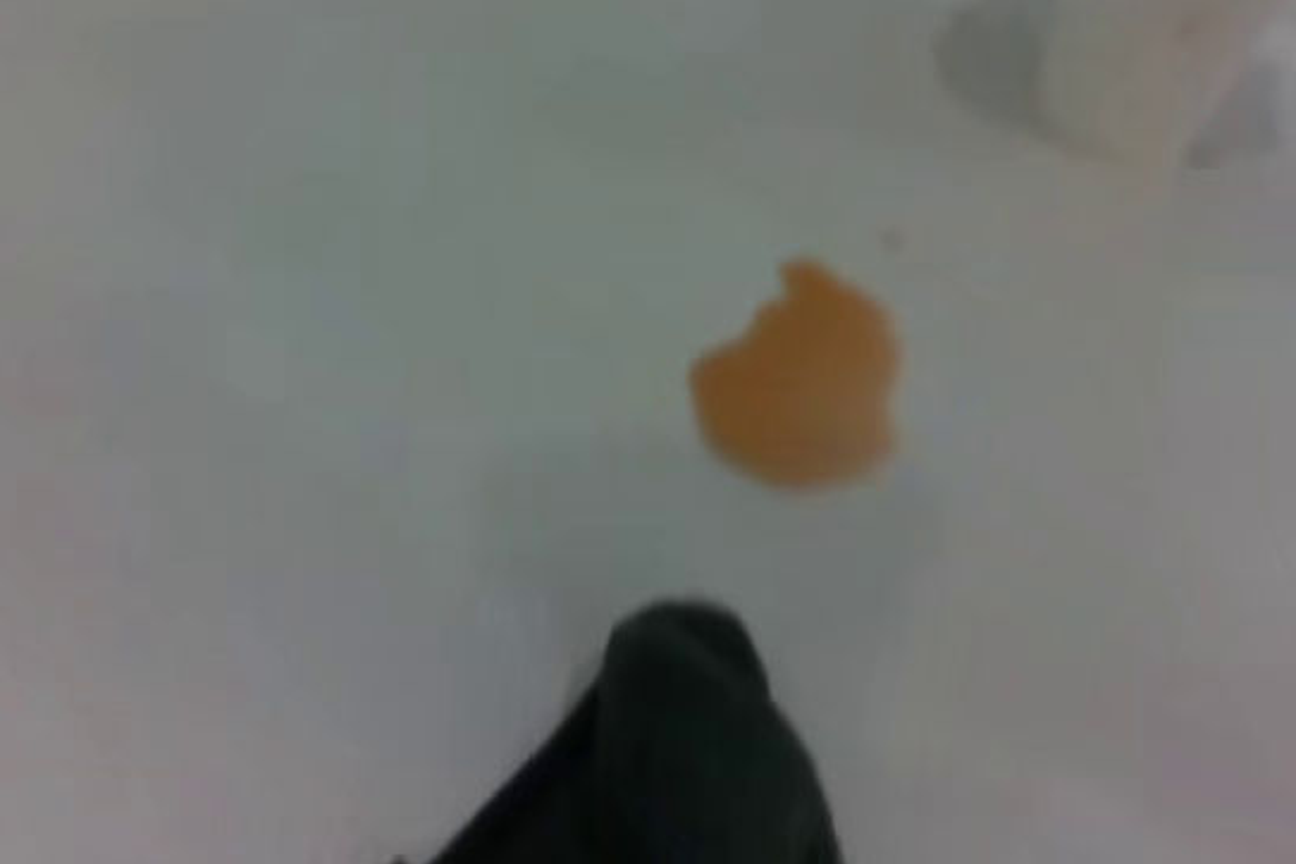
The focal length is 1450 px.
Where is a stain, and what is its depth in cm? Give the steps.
Pixel: (795, 397)
Opposite edges: (746, 332), (884, 457)
Size in the image = √((884 − 746)² + (457 − 332)²) = 186 px
True size ≈ 4.9 cm
Depth = focal length × true size / size in the image = 1450 × 4.9 / 186 = 38.2 cm
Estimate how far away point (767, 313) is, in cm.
39.1
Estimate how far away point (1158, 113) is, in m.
0.435
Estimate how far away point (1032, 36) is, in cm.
49.4
